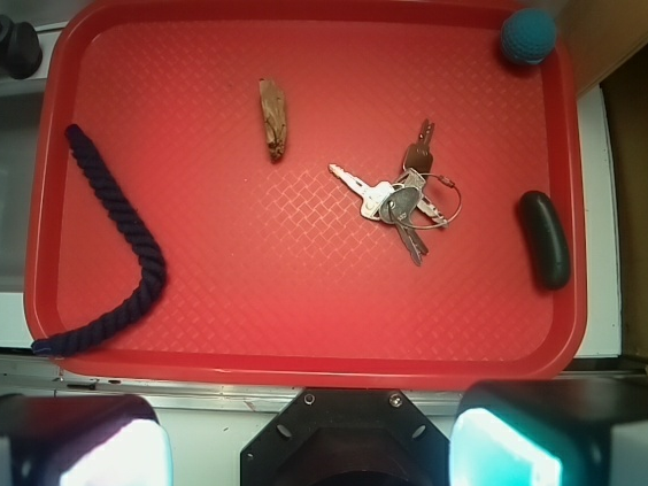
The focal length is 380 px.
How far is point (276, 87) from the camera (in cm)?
27.7
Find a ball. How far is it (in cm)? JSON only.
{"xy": [529, 35], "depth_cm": 25.9}
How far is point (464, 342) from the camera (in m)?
0.273
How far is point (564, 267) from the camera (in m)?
0.254
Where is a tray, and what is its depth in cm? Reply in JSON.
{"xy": [234, 300], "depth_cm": 28.0}
